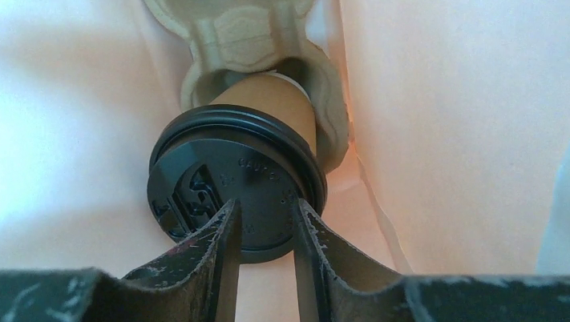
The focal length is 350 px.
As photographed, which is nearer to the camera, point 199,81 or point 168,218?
point 168,218

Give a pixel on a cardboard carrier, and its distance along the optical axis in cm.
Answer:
[245,30], 23.6 cm

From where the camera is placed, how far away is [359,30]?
247mm

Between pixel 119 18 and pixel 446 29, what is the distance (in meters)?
0.193

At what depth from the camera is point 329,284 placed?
0.069 metres

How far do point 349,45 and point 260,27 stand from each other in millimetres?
71

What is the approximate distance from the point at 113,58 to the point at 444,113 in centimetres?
20.6

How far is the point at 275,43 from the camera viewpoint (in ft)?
0.797

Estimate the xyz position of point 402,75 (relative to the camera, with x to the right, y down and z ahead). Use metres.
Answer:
(0.075, -0.055, 0.223)

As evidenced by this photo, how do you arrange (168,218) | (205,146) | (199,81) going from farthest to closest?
(199,81) > (168,218) > (205,146)

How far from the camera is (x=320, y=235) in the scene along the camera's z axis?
10.3cm

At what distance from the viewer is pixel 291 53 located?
0.248 m

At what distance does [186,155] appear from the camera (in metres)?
0.159

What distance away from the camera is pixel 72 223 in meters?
0.218

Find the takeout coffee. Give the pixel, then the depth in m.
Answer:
(257, 133), 0.160 m

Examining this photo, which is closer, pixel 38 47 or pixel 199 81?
pixel 38 47

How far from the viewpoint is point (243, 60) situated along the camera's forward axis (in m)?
0.242

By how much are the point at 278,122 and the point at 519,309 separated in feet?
0.444

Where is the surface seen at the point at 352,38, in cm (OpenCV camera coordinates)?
(5.0, -9.1, 25.7)
